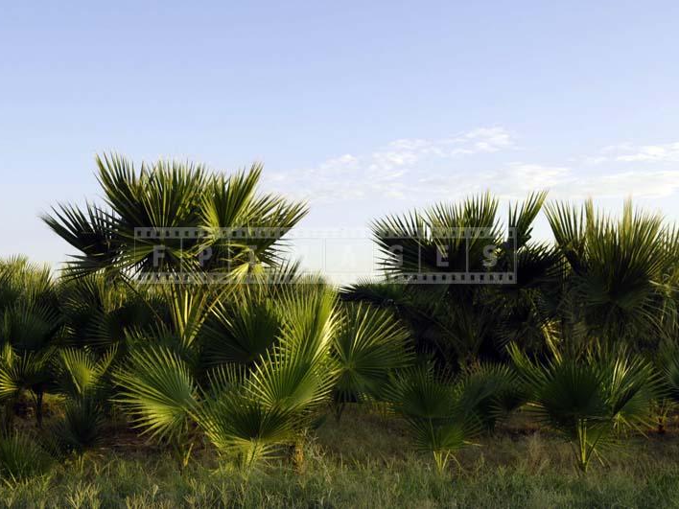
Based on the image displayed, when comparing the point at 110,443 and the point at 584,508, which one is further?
the point at 110,443

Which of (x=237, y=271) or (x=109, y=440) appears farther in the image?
(x=109, y=440)

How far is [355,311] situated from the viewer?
8514 millimetres

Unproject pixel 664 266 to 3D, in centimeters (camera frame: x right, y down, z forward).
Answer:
(476, 17, 970)

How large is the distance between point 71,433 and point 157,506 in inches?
153

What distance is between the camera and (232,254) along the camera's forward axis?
8933 millimetres

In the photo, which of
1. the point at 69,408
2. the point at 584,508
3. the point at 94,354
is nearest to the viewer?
the point at 584,508

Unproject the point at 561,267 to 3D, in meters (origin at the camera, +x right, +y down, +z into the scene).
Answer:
(3.67, 0.22, 10.89)

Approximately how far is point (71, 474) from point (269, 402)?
2827 millimetres

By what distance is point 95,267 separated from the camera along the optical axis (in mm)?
9111

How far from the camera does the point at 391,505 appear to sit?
187 inches

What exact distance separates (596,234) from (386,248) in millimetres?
3556

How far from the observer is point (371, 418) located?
1268 centimetres

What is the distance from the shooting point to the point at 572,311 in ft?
33.4

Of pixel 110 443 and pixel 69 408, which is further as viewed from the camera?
pixel 110 443

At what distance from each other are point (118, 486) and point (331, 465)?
86.7 inches

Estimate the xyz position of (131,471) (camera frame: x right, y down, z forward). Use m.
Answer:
(-2.39, 2.50, 7.49)

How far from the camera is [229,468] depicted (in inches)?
236

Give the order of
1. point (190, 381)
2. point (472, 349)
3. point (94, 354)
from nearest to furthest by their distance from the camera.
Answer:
point (190, 381) < point (94, 354) < point (472, 349)

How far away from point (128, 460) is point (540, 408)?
555 centimetres

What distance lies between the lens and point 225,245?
28.6ft

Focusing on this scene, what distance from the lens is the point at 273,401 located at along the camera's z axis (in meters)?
6.25

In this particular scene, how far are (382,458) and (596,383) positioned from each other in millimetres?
3236
